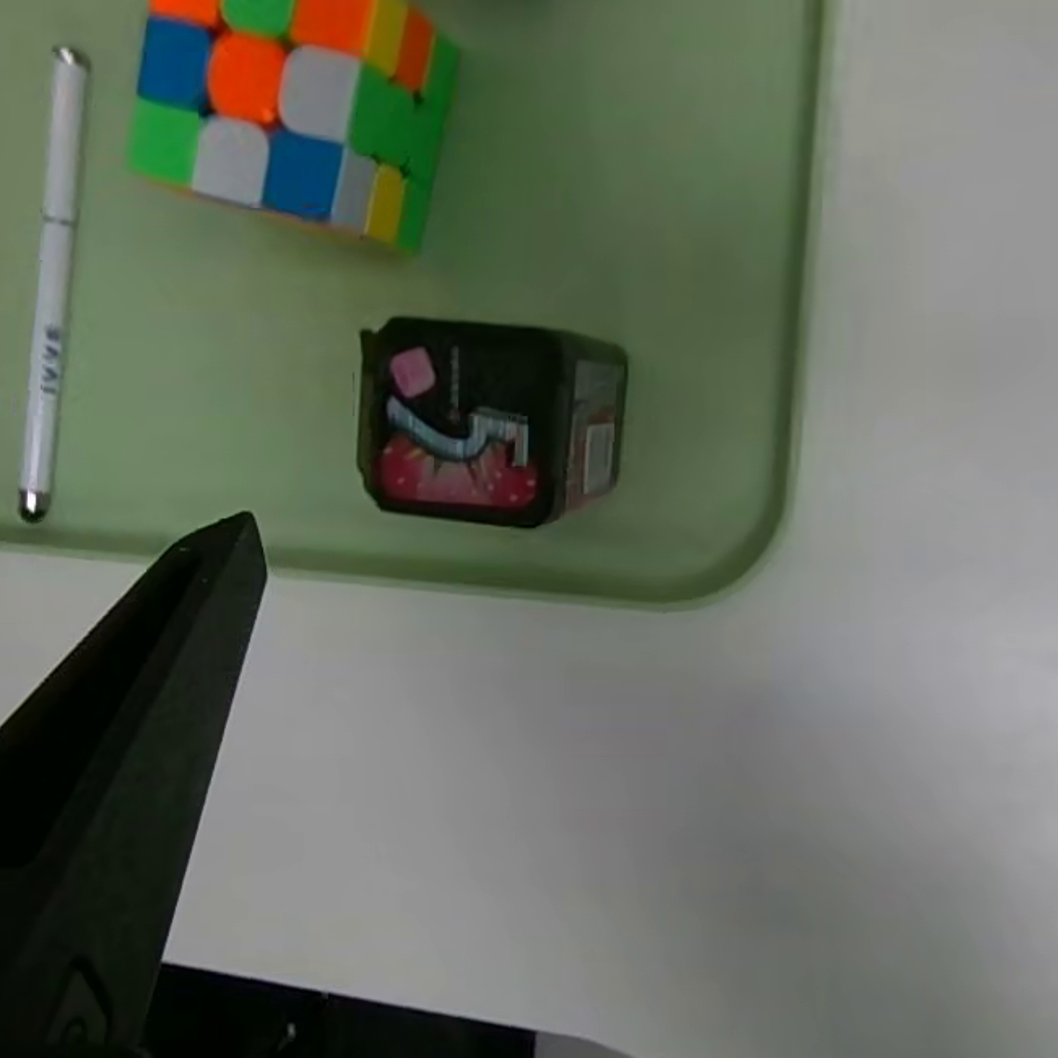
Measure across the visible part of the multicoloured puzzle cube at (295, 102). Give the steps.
Real size ≈ 7.6 cm
Edge pixels: (140, 70), (443, 133)
Size in the image = √((443 - 140)² + (133 - 70)²) = 309 px
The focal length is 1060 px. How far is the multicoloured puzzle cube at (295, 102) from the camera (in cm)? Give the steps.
Depth = focal length × real size / size in the image = 1060 × 7.6 / 309 = 26.1 cm
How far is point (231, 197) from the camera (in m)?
0.247
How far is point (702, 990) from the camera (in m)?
0.317
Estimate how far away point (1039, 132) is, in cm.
26.6
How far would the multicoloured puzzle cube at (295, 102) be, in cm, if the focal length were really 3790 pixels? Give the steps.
Depth = focal length × real size / size in the image = 3790 × 7.6 / 309 = 93.2 cm
